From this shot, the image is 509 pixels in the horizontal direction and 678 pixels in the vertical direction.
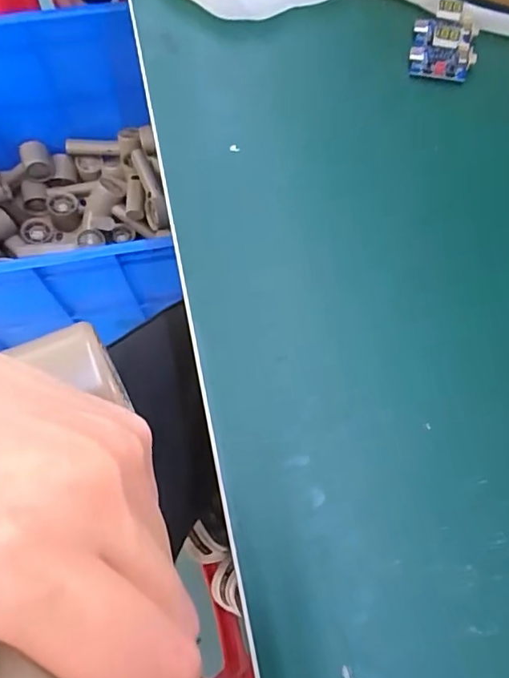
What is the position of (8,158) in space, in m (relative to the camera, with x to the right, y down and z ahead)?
(-0.476, -0.349, 1.042)

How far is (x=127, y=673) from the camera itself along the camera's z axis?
10.0 cm

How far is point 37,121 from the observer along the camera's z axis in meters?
1.00

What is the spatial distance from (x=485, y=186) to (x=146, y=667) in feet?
0.82

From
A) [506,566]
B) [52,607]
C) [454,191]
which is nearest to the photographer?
[52,607]

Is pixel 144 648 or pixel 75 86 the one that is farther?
pixel 75 86

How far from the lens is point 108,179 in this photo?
103.4 cm

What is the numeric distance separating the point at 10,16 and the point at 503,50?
0.84 metres

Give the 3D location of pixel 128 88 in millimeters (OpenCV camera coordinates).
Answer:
(-225, -449, 960)

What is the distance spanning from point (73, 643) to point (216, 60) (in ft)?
0.93

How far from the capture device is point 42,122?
1.00 meters

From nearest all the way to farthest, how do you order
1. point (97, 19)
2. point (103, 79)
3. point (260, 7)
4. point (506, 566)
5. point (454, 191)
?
1. point (506, 566)
2. point (454, 191)
3. point (260, 7)
4. point (97, 19)
5. point (103, 79)

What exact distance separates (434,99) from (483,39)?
0.167 feet

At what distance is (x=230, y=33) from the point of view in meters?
0.29

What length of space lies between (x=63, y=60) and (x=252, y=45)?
764 millimetres

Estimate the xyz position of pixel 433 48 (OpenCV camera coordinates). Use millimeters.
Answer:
(95, -153, 276)

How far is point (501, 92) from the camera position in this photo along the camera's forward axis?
0.27 meters

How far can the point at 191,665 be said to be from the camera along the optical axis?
4.14 inches

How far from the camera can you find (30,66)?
0.91 meters

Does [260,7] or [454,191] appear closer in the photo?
[454,191]

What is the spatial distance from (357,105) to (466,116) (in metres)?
0.06

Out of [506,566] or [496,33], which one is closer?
[506,566]

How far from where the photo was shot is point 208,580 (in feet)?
2.20
